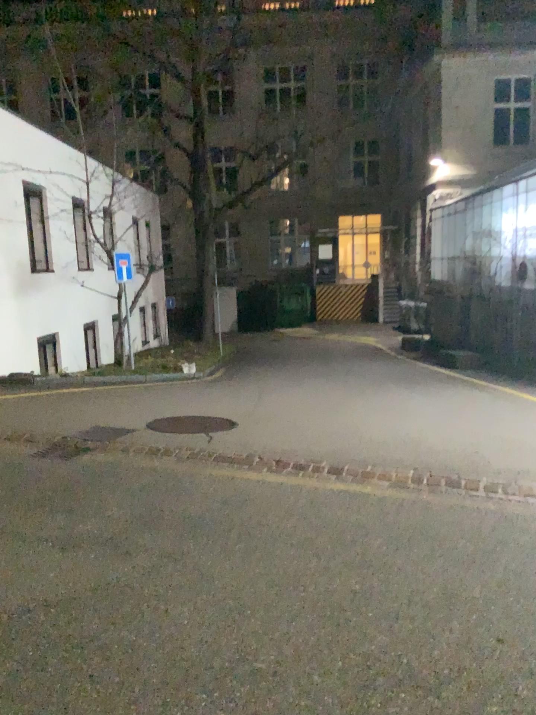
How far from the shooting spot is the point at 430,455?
4988 mm

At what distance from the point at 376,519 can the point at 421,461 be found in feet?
3.78

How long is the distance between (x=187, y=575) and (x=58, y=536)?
0.96 metres

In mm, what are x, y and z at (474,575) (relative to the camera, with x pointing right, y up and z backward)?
(1116, -1212, -3172)

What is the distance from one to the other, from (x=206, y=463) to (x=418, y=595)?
93.7 inches

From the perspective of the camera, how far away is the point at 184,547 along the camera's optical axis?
11.4ft

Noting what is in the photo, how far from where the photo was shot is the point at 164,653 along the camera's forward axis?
2520 mm

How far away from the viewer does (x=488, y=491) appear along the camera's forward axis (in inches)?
169

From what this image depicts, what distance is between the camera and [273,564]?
3283 millimetres

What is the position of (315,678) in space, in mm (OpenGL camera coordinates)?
(197, -1333, -2393)

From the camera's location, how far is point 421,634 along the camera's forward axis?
105 inches

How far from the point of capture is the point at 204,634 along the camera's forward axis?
265 cm

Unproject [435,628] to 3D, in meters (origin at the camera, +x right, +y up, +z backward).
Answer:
(0.77, -1.27, -2.70)

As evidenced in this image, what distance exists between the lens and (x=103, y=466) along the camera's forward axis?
4859 mm

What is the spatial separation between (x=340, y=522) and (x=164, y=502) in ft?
4.06

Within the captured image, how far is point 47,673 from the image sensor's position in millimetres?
2391
